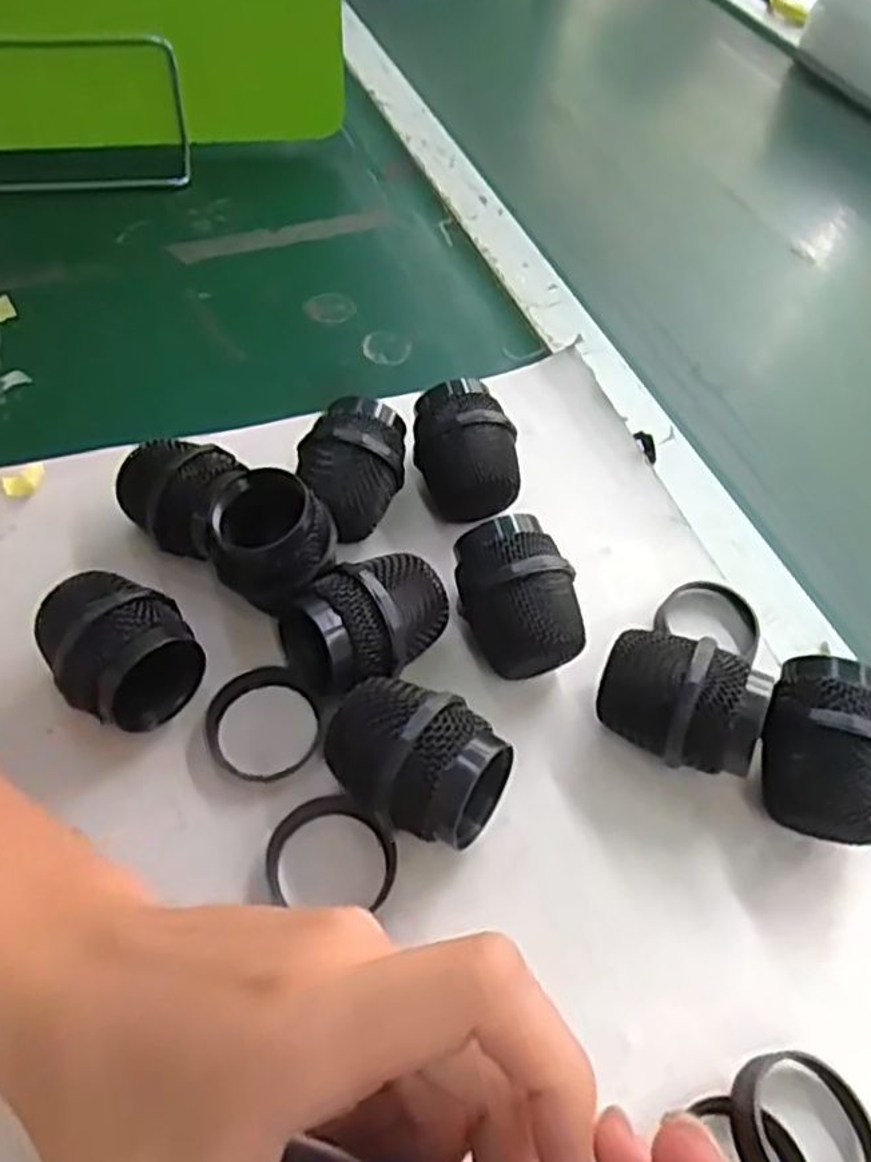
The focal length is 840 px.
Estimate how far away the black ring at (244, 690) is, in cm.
32.5
